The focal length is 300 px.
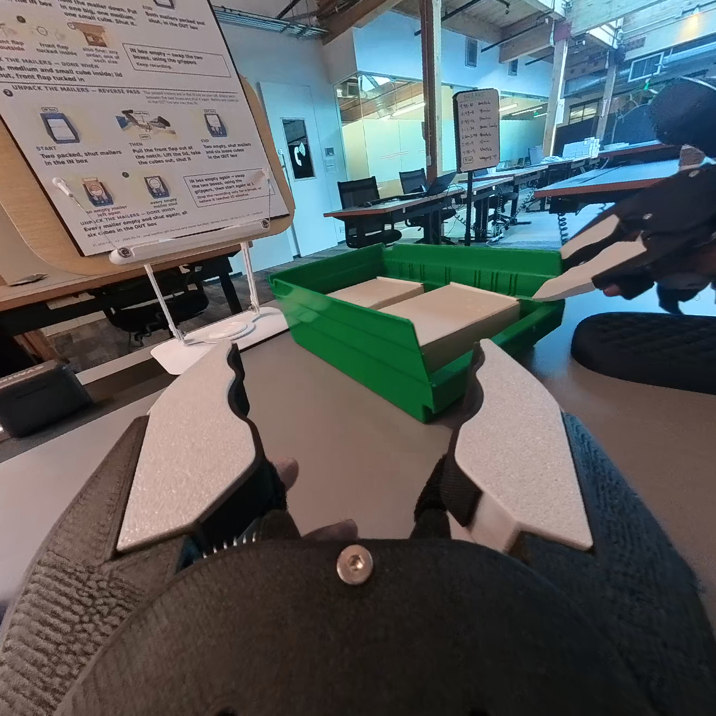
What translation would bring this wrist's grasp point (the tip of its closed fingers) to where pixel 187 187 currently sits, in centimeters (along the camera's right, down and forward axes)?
(-23.2, -22.4, 26.8)

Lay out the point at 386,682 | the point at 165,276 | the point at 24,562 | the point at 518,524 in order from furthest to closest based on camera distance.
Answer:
the point at 165,276 → the point at 24,562 → the point at 518,524 → the point at 386,682

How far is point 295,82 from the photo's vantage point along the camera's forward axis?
449.5 cm

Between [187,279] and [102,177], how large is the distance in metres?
1.330

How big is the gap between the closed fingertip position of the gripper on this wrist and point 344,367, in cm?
19.9

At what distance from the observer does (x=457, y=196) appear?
316.6 cm

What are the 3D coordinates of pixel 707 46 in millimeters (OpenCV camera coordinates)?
(5327, -4752, 4582)

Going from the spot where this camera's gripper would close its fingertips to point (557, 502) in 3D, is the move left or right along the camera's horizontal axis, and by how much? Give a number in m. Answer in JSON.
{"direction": "right", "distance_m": 0.042}

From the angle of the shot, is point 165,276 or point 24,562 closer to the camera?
point 24,562

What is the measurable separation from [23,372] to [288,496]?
1.197ft

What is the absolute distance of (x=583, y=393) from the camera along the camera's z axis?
0.265 meters

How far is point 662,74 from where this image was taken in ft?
16.265

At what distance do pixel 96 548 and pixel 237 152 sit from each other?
540mm

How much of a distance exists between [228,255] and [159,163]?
1405 mm

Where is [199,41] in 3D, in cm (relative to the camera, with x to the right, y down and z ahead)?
(-21.8, -43.7, 41.4)

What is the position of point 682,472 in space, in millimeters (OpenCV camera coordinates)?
(204, 72, 189)

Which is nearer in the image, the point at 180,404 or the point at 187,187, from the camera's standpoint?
the point at 180,404

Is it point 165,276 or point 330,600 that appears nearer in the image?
point 330,600

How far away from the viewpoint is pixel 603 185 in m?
1.370

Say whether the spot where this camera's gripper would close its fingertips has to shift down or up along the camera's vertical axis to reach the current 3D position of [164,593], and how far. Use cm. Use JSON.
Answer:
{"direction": "down", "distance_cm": 4.6}

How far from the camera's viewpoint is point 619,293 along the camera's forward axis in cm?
27.7

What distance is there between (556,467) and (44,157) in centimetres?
52.6

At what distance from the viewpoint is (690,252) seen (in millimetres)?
246

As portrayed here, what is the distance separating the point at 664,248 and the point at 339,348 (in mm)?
287

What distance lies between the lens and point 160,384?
40.1 cm

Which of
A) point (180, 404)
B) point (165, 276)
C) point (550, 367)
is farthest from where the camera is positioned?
point (165, 276)

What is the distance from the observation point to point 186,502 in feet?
0.206
